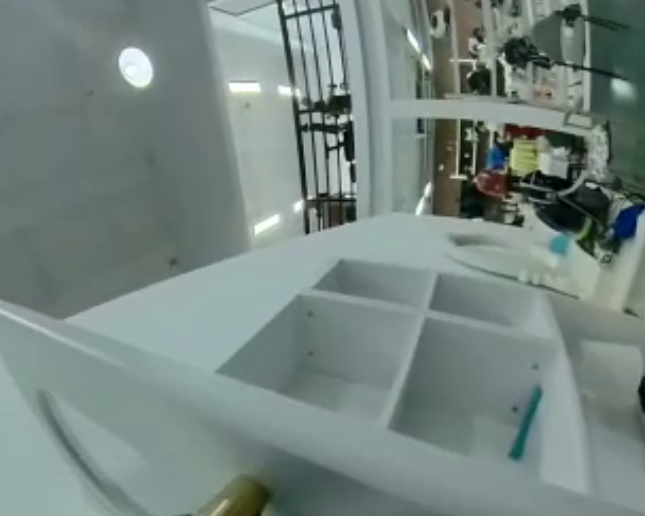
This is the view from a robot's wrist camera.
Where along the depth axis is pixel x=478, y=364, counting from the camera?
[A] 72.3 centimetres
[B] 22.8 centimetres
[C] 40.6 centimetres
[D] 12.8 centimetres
[A]
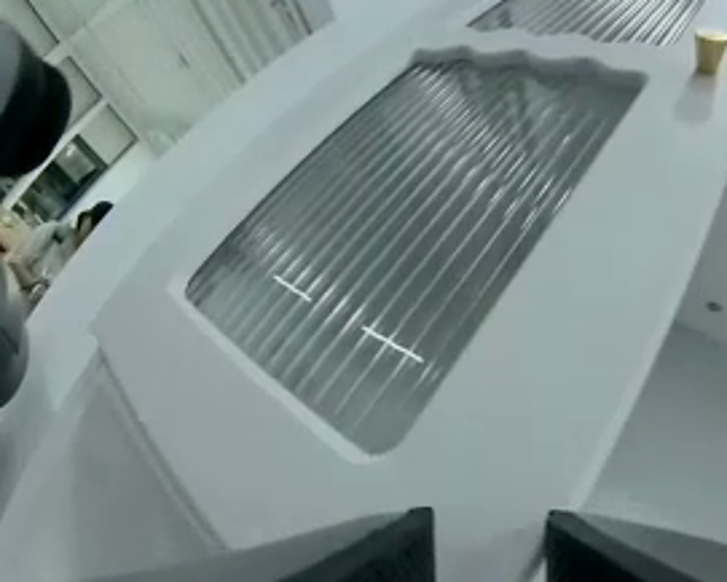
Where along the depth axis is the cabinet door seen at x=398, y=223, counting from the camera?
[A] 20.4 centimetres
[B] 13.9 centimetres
[A]
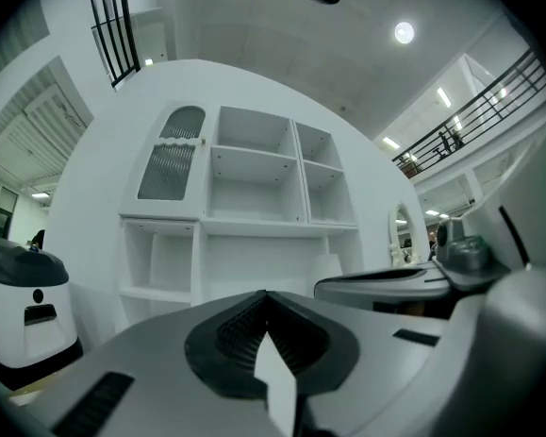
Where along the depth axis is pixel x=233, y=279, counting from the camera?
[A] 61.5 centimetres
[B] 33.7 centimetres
[A]
